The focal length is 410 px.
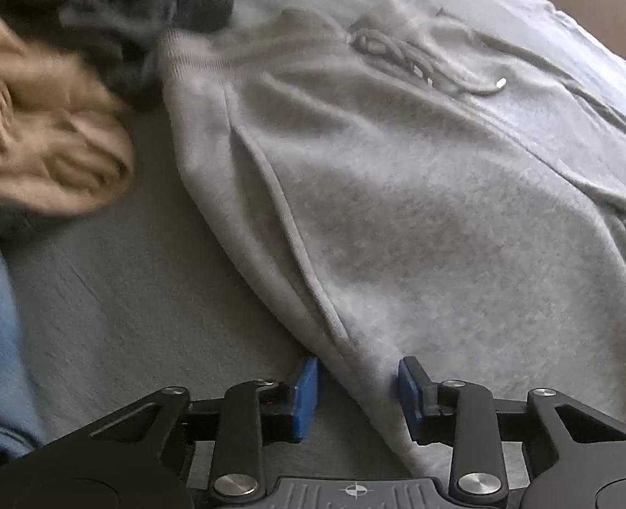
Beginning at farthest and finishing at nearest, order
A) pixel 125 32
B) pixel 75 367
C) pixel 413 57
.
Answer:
1. pixel 413 57
2. pixel 125 32
3. pixel 75 367

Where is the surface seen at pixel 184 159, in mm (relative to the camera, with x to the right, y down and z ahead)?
(-61, -44, 184)

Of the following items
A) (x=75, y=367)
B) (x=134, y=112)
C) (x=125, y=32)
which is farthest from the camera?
(x=134, y=112)

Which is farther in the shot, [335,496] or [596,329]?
[596,329]

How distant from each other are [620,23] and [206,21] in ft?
4.68

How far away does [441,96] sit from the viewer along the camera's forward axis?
27.0 cm

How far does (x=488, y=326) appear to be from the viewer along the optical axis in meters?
0.17

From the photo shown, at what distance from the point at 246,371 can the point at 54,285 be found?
0.10 m

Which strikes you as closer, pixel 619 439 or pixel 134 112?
pixel 619 439

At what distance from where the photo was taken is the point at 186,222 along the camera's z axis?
0.19 metres

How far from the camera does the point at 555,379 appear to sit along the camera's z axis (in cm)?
16.5

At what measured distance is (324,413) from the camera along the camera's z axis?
0.15 m

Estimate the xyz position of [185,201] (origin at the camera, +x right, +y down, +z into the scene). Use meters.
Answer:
(-0.062, -0.026, 0.195)

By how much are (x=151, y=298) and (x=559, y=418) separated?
0.15 meters

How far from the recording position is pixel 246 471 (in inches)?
2.68

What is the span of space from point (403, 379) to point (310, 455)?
0.159ft

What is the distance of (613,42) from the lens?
999 millimetres

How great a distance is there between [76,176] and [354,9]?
298 millimetres

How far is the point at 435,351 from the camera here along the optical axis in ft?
0.54

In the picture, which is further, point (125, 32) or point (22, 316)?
point (125, 32)

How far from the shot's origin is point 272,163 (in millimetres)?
190

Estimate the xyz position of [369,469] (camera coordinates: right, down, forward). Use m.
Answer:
(0.020, 0.082, 0.142)

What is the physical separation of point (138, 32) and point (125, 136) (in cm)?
6.7
